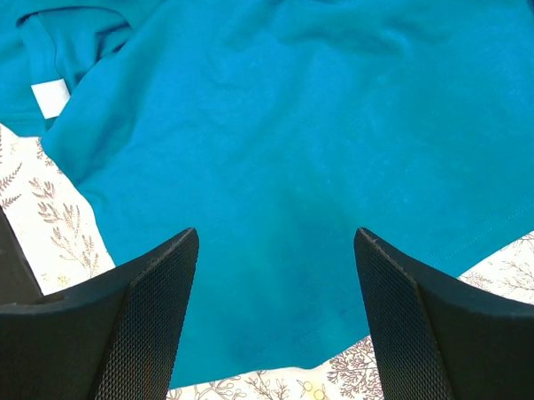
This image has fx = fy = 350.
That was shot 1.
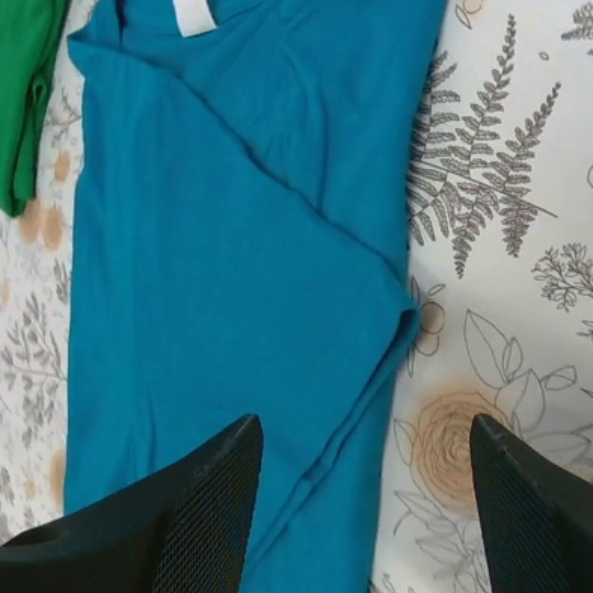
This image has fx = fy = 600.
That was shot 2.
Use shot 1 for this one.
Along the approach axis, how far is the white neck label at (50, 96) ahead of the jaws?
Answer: Around 0.150 meters
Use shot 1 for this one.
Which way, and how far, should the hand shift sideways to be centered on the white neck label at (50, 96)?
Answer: 0.179 meters to the left
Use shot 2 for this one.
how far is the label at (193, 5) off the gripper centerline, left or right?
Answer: 0.079 meters to the left
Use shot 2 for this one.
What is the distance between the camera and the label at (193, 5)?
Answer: Around 0.263 meters
